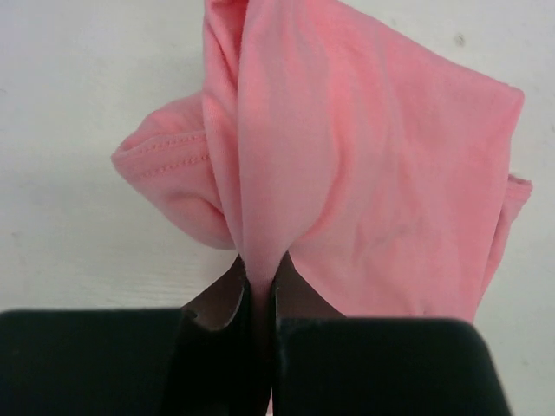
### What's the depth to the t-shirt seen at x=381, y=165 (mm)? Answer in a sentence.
The camera's distance to the t-shirt seen at x=381, y=165 comes out to 195 millimetres.

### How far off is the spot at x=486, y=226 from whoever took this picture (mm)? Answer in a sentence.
The spot at x=486, y=226 lies at roughly 216 millimetres from the camera.

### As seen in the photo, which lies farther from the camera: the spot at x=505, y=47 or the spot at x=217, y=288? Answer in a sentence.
Looking at the spot at x=505, y=47 and the spot at x=217, y=288, the one further back is the spot at x=505, y=47.

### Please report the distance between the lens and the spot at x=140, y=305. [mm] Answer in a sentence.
From where the picture was taken, the spot at x=140, y=305 is about 226 millimetres away.

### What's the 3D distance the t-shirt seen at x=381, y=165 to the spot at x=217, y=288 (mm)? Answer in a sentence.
Between the t-shirt seen at x=381, y=165 and the spot at x=217, y=288, the distance is 133 millimetres.

